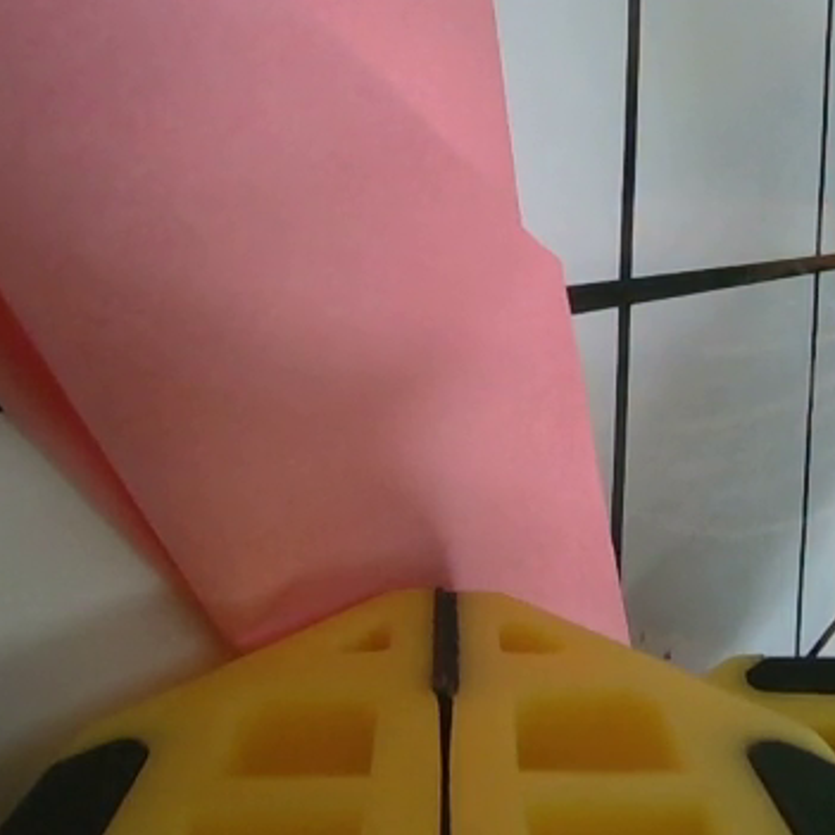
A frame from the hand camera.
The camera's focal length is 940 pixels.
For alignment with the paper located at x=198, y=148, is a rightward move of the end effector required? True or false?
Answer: False
